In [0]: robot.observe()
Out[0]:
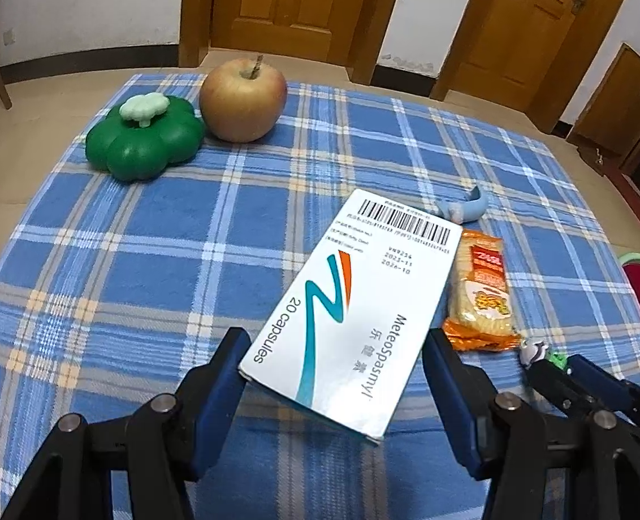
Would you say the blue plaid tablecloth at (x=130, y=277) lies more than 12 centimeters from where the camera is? yes
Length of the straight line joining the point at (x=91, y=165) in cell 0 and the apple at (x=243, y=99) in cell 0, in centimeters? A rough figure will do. 13 centimeters
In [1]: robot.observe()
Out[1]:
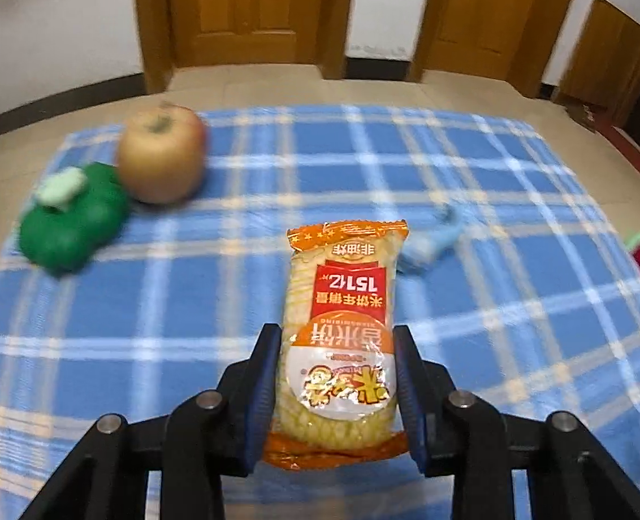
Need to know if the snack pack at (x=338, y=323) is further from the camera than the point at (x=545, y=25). no
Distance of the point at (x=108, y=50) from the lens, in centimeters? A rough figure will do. 118 centimeters
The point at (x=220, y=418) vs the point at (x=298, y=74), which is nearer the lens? the point at (x=220, y=418)
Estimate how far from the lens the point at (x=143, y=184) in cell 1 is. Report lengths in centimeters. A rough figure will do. 20 centimeters
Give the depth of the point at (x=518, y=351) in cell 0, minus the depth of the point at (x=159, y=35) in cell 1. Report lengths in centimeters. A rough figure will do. -109 centimeters
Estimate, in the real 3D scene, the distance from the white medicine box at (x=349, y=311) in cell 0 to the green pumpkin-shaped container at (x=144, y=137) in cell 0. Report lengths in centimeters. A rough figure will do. 20 centimeters
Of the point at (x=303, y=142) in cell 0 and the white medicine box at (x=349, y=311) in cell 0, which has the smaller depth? the white medicine box at (x=349, y=311) in cell 0
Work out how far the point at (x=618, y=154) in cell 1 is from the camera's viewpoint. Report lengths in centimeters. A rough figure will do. 157 centimeters
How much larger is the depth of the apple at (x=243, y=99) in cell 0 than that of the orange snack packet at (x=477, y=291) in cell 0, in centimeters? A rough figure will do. 4 centimeters
